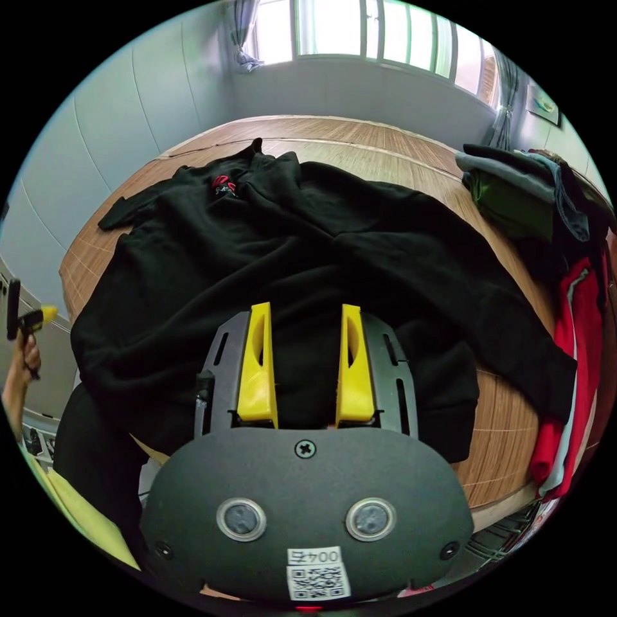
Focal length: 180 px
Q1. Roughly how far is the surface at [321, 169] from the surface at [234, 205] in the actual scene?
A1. around 6.6 inches

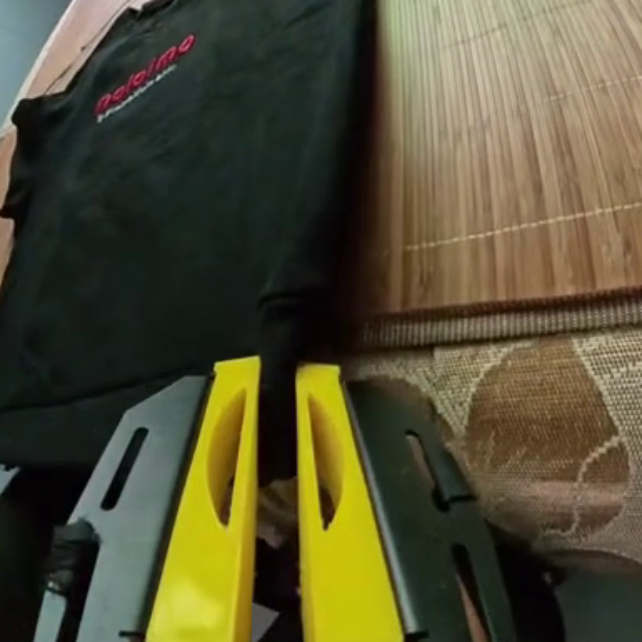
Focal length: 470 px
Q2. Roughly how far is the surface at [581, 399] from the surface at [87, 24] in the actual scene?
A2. around 55.6 inches

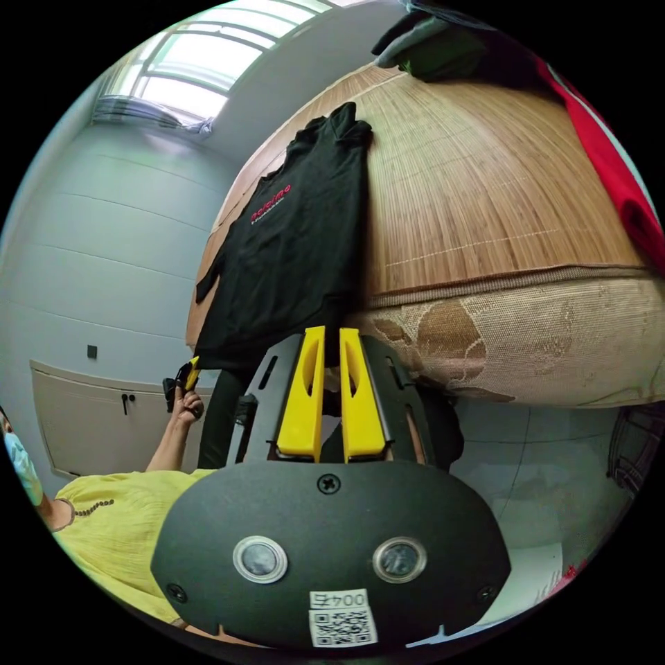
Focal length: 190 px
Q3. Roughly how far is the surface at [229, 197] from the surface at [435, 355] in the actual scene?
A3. around 67.6 inches

